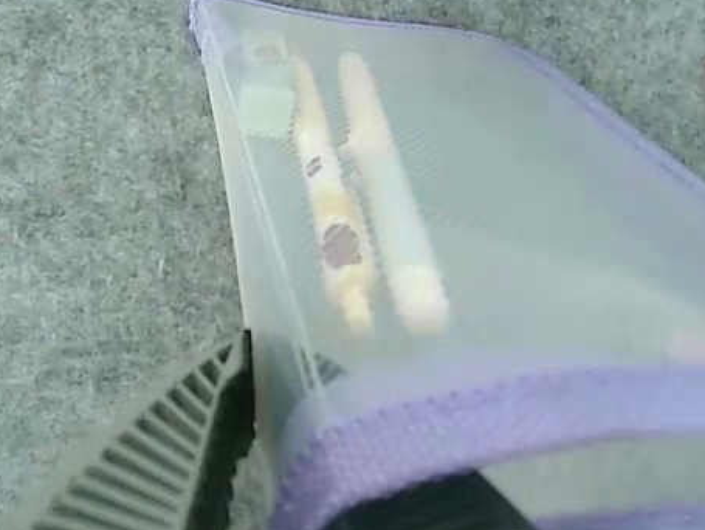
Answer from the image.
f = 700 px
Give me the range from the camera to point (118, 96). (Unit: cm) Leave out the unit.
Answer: 24.9
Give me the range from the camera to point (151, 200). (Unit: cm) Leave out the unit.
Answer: 25.6
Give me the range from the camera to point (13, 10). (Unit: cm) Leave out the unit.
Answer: 23.5
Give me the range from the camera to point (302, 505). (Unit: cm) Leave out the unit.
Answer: 9.4
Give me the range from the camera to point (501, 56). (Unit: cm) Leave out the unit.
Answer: 27.4
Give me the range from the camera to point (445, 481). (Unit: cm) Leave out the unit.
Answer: 9.1
